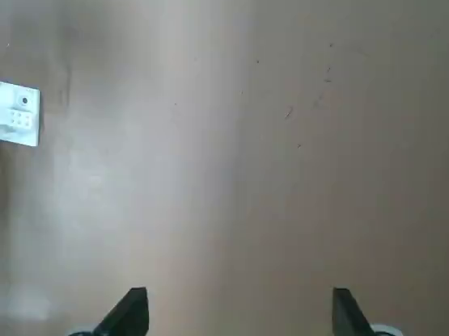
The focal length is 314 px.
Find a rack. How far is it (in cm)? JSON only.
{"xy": [18, 115], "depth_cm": 53.4}
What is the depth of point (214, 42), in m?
0.511
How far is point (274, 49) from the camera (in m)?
0.512
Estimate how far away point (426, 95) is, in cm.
52.5
